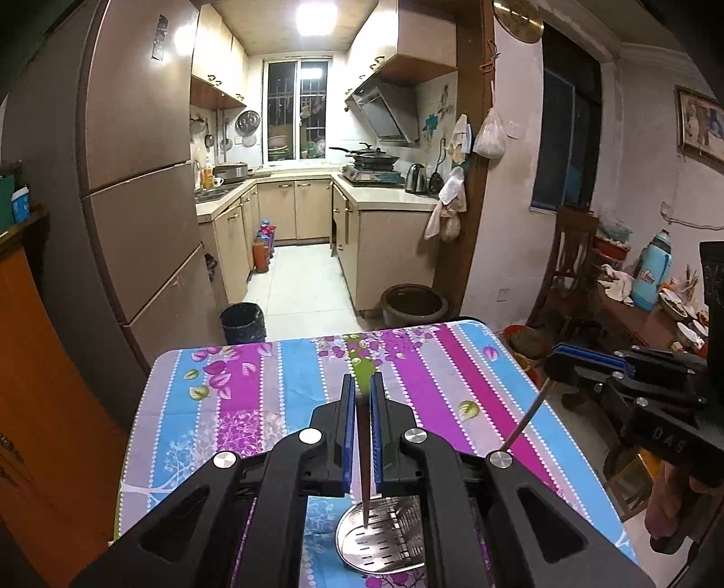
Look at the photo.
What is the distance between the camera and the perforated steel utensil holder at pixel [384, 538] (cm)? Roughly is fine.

Its depth is about 25 centimetres.

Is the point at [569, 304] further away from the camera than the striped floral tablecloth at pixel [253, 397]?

yes

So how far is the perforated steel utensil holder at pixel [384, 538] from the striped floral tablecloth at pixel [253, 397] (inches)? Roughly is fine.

roughly 12 inches

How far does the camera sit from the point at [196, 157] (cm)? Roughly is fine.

191 centimetres, roughly.

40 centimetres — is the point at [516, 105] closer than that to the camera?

no

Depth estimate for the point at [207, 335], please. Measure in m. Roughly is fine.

It's 1.04 metres away.

